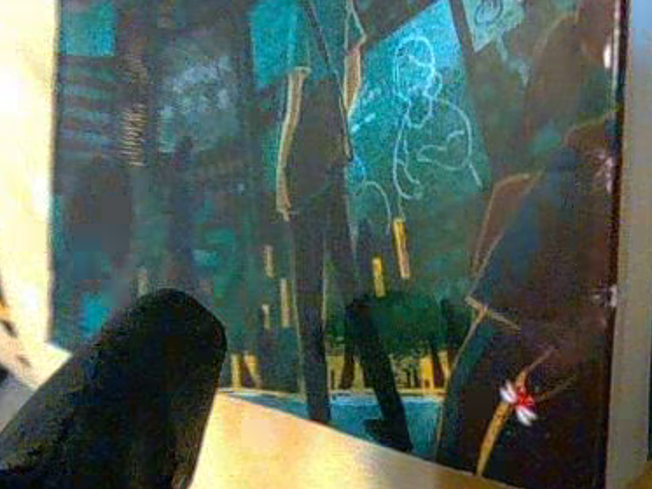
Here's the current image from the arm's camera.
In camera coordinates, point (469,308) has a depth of 8.9 cm.
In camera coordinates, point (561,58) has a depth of 7.8 cm.
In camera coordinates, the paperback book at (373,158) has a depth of 10.6 cm.
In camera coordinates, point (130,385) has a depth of 7.6 cm.
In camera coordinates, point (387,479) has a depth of 12.6 cm.
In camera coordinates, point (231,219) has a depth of 14.0 cm.
